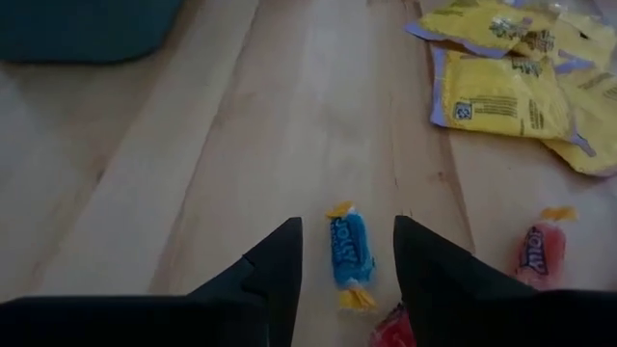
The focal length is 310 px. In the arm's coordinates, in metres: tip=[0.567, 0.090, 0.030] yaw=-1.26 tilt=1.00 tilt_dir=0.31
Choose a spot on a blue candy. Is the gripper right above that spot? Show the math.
Blue candy: pixel (348, 253)
Spot straight below the gripper: (337, 255)
Error right in the image ≈ 0.004 m
Error up in the image ≈ 0.001 m
Image right, in the arm's axes = (cos(yaw), sin(yaw)) = (cos(-1.26), sin(-1.26)) = (0.306, -0.952)
Image up, in the arm's axes = (-sin(yaw), cos(yaw)) = (0.952, 0.306)
Move = error right · image right + error up · image up = 0.004 · (0.306, -0.952) + 0.001 · (0.952, 0.306) = (0.002, -0.004) m
Target = tip + move = (0.567, 0.090) + (0.002, -0.004) = (0.569, 0.086) m
Distance to move = √(0.002² + (-0.004)²) = 0.004 m
Lined up (within 0.02 m)? 0.004 < 0.02, so yes
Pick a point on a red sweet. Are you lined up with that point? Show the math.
Red sweet: pixel (397, 331)
Spot straight below the gripper: (337, 255)
Error right in the image ≈ 0.021 m
Error up in the image ≈ -0.028 m
Image right, in the arm's axes = (cos(yaw), sin(yaw)) = (cos(-1.26), sin(-1.26)) = (0.306, -0.952)
Image up, in the arm's axes = (-sin(yaw), cos(yaw)) = (0.952, 0.306)
Move = error right · image right + error up · image up = 0.021 · (0.306, -0.952) + (-0.028) · (0.952, 0.306) = (-0.020, -0.029) m
Target = tip + move = (0.567, 0.090) + (-0.020, -0.029) = (0.547, 0.061) m
Distance to move = √((-0.020)² + (-0.029)²) = 0.035 m
Lined up (within 0.02 m)? 0.035 ≥ 0.02, so no
